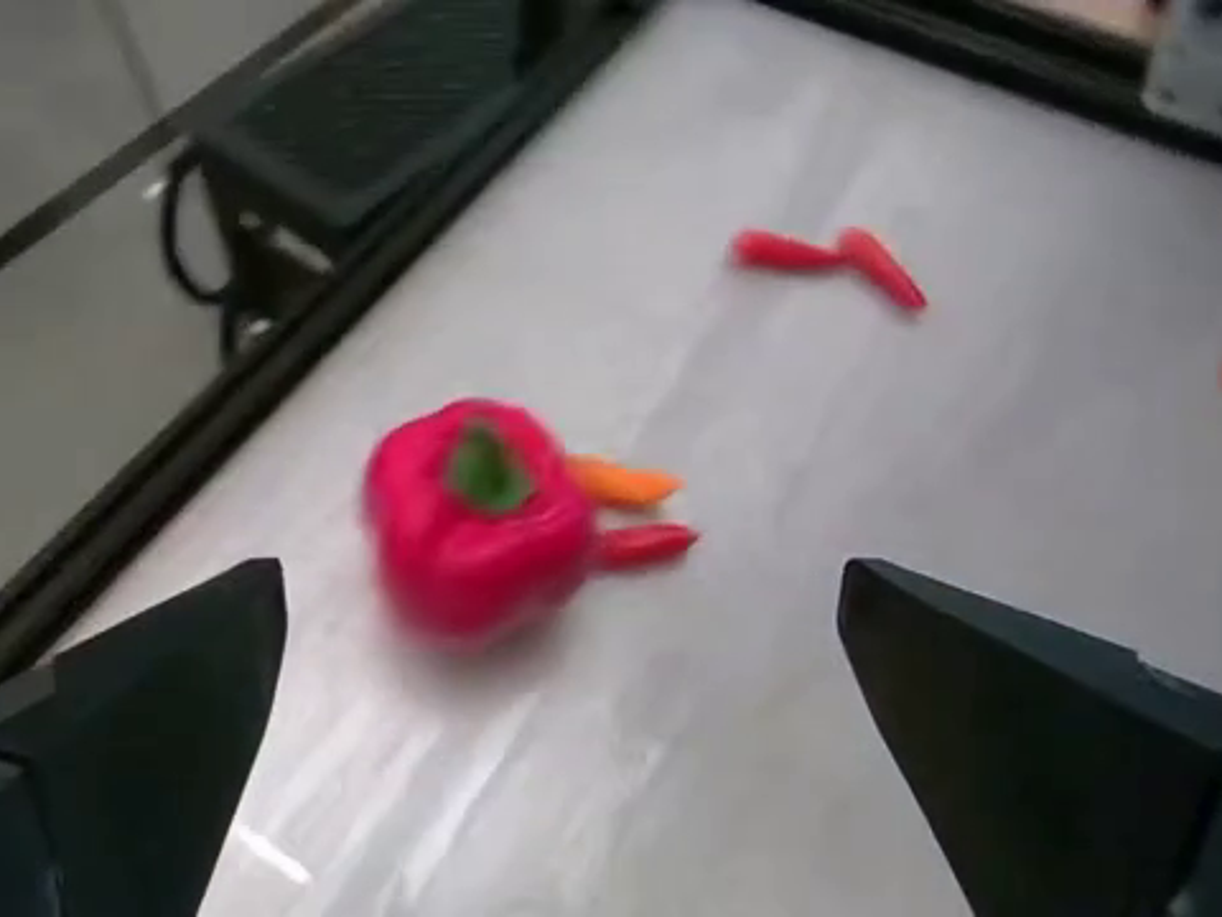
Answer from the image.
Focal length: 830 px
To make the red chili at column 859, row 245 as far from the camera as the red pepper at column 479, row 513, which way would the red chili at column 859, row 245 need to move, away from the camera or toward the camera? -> Toward the camera.
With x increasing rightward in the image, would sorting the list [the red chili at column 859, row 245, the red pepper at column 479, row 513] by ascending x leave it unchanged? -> No.
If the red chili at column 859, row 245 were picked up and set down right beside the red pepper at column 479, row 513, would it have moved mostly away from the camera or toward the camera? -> Toward the camera.
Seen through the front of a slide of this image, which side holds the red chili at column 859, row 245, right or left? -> Right.
